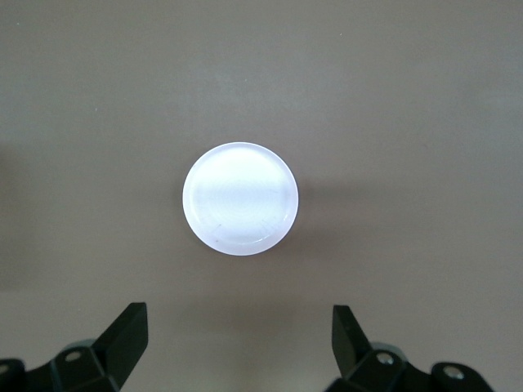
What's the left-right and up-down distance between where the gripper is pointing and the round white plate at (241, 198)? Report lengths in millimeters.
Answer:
left: 22 / up: 16
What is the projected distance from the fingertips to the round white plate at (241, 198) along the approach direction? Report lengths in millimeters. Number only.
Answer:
356
